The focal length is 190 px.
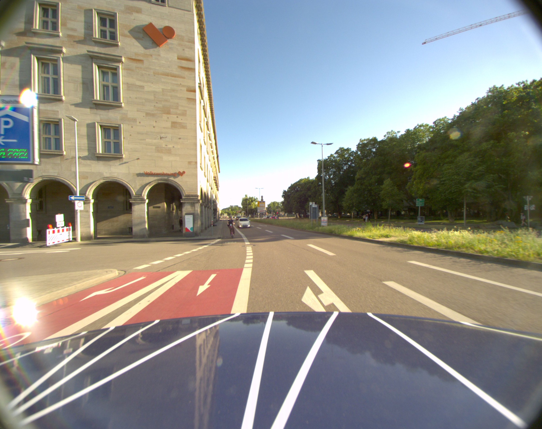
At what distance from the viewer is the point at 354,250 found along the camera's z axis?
8621 mm

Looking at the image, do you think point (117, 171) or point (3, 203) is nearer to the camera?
point (117, 171)

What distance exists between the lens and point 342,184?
5116 cm

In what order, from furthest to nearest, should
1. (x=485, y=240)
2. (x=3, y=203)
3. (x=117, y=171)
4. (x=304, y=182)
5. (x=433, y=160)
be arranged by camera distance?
1. (x=304, y=182)
2. (x=433, y=160)
3. (x=3, y=203)
4. (x=117, y=171)
5. (x=485, y=240)

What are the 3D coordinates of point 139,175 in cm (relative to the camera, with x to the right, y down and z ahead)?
(-1019, -313, 1461)

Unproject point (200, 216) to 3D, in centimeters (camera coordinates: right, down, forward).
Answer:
(-626, -4, 1656)

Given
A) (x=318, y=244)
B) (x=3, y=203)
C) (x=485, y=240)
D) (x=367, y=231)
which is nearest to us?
(x=485, y=240)

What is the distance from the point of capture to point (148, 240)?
1436cm

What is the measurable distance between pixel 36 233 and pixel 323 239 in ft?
66.7

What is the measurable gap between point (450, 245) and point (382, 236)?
4.09 m

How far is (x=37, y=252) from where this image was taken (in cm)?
1063

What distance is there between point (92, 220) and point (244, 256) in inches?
534

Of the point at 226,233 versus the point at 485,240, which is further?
the point at 226,233

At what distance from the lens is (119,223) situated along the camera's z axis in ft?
56.8

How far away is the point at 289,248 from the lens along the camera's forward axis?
32.1 ft

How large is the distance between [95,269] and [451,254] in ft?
41.0

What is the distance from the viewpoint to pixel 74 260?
836 cm

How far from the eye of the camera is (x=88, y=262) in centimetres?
791

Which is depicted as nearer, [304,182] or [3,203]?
[3,203]

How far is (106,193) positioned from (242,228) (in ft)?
48.5

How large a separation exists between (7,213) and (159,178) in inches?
509

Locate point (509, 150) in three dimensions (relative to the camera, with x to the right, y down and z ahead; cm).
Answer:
(2384, -658, 1909)

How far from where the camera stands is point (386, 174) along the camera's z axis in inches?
1557
